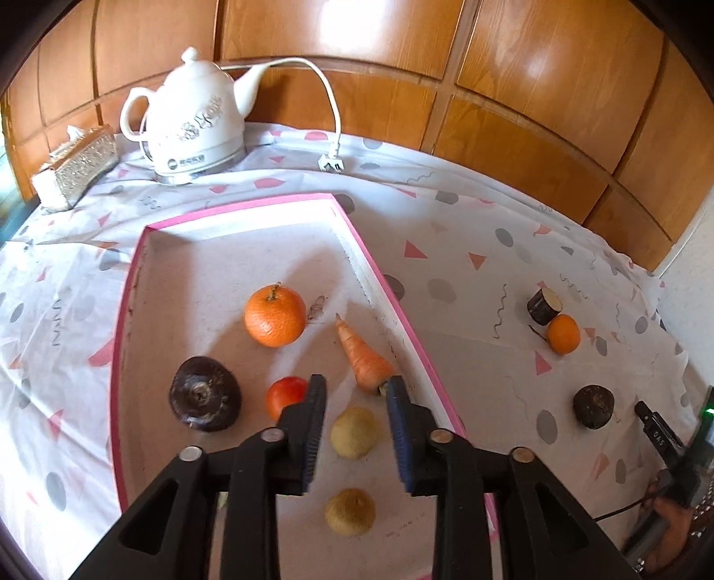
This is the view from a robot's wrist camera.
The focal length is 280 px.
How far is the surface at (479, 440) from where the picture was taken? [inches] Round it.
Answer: About 6 inches
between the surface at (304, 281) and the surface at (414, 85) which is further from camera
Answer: The surface at (414, 85)
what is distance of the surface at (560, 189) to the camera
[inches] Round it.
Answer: About 15 inches
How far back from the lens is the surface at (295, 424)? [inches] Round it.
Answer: About 3 inches
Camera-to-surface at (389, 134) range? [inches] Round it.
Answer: About 15 inches
